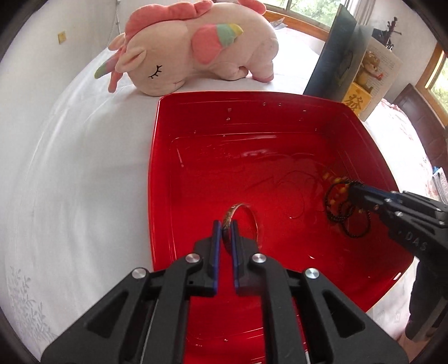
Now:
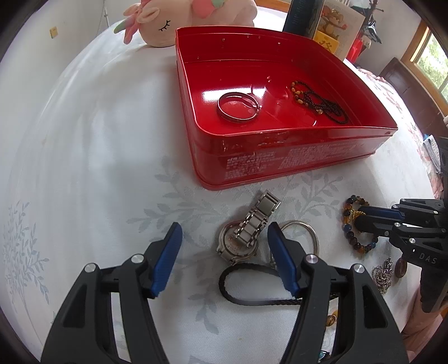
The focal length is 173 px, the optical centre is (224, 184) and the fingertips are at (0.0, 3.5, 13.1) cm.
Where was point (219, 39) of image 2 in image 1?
[224, 109]
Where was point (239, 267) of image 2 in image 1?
out of view
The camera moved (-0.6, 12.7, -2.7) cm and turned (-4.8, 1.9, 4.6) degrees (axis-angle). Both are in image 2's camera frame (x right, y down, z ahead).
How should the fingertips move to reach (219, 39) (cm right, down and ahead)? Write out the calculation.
Match in image 1: (224, 109)
Lens distortion: too large to triangulate
Estimated depth ~ 19.7 cm
Right of the camera ~ -0.7 cm
Down from the camera ~ -22.5 cm
From the fingertips = (right, down, depth) - fingertips = (-0.7, -22.5, 19.7) - (0.0, 3.5, 13.1) = (-0.7, -26.0, 6.6) cm
Between the fingers? no
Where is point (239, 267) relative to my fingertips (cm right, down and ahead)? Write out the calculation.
Match in image 1: out of view, so can't triangulate
Estimated depth ~ 11.8 cm
Right of the camera ~ 1.1 cm
Down from the camera ~ 6.2 cm
From the fingertips = (right, down, depth) - fingertips = (1.1, 6.2, 11.8) - (0.0, 3.5, 13.1) = (1.1, 2.7, -1.3) cm
Between the fingers? no
